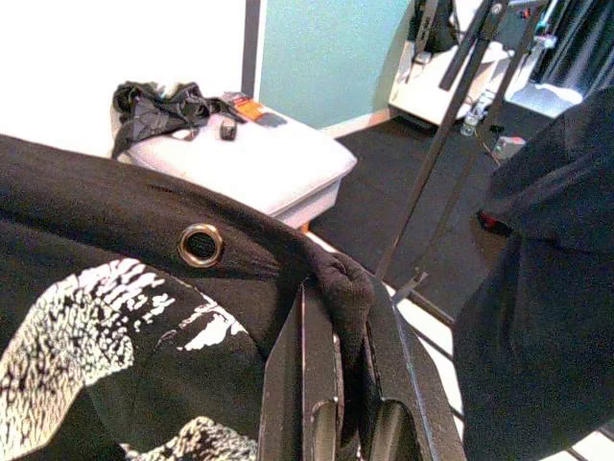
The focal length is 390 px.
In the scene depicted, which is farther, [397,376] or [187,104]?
[187,104]

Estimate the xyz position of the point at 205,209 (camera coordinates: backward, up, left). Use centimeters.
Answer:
(-11.2, 0.5, 2.9)

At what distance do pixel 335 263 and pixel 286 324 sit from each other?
1.8 cm

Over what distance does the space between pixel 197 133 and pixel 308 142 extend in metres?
0.312

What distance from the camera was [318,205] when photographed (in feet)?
3.728

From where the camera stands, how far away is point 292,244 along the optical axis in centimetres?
9.9

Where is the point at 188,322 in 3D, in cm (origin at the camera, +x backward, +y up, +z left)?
(-12.2, -3.0, 3.7)

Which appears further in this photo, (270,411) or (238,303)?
(238,303)

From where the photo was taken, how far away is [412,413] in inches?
2.45

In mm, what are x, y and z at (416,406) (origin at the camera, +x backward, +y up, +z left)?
(-63, -30, -18)

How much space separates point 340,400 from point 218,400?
7.7cm

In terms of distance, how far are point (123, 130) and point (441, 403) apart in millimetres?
1109

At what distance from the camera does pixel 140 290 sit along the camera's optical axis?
4.96 inches

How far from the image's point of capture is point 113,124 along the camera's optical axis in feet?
3.552

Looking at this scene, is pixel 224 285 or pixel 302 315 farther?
pixel 224 285

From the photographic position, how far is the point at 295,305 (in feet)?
0.265

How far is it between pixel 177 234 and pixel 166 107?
1036 mm

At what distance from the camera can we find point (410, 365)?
71 mm

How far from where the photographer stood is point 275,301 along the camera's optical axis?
107 millimetres

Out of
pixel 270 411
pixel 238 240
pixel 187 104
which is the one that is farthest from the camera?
pixel 187 104

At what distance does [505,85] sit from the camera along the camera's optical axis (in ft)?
2.645

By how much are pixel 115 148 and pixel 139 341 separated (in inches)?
40.34

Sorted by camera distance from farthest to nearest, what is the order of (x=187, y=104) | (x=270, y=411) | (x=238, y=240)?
1. (x=187, y=104)
2. (x=238, y=240)
3. (x=270, y=411)
